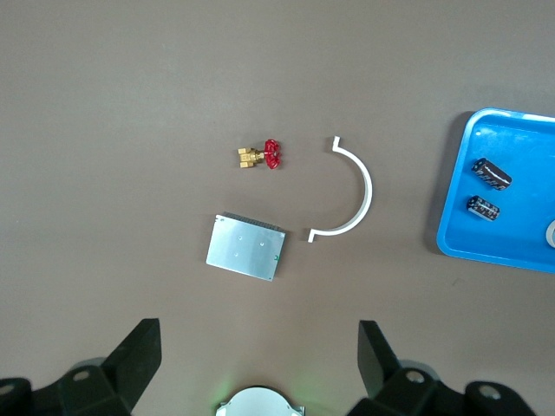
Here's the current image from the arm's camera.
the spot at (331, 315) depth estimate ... 67.9 centimeters
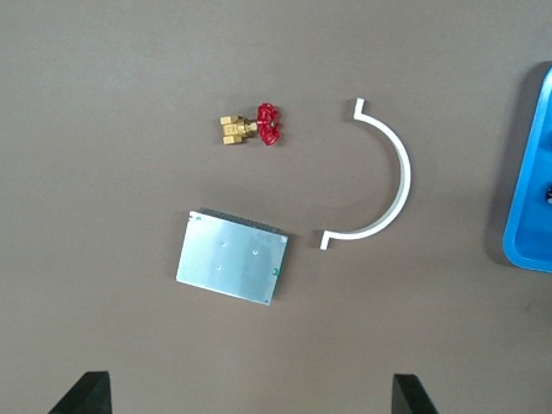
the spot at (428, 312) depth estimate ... 65.5 centimeters
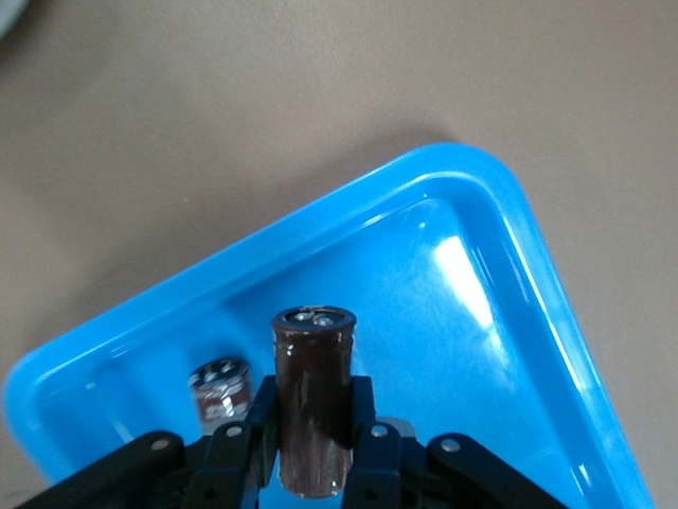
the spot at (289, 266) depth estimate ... 20.5 centimeters
